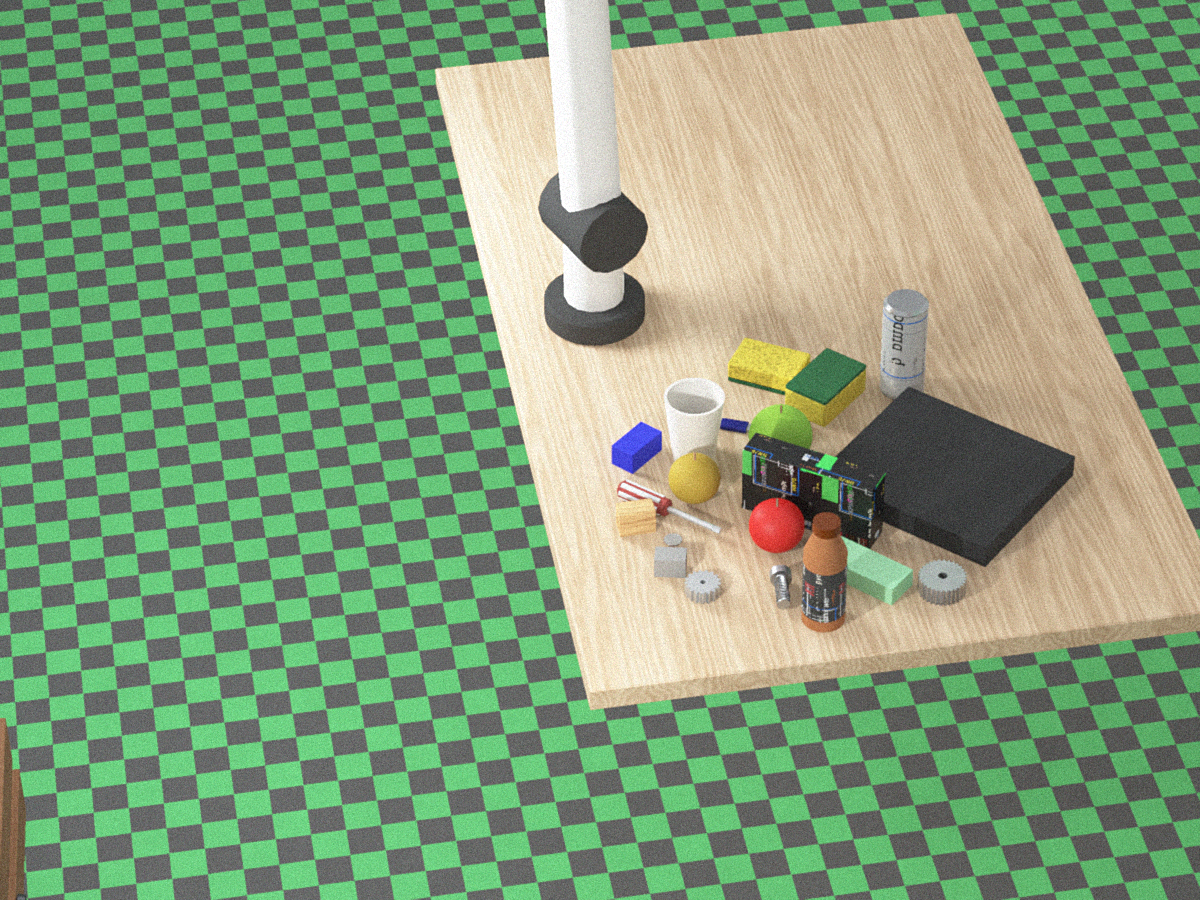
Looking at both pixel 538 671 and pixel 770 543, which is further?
pixel 538 671

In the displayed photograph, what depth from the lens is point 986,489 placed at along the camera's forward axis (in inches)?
159.26

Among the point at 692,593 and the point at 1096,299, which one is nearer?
the point at 692,593

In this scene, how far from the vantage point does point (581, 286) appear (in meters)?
4.284

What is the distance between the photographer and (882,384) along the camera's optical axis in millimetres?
4216

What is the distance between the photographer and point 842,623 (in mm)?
3915

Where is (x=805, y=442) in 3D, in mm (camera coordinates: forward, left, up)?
(4096, -237, 9)

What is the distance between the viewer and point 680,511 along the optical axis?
13.274 feet

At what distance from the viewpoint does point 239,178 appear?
6141mm

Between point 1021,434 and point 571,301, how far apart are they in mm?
581

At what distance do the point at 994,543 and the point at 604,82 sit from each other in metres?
0.697

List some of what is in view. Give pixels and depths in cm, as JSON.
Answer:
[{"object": "block", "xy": [636, 517], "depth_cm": 402.1}, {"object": "can", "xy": [903, 342], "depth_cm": 415.6}]

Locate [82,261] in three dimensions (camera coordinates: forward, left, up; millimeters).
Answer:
(5961, 869, 317)

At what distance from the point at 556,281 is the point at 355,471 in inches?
48.90

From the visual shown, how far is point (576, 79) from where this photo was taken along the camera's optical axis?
4084 millimetres

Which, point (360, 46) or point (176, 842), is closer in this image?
point (176, 842)

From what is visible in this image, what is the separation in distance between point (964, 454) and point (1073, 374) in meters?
0.237

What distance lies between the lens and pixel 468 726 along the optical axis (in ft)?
16.680
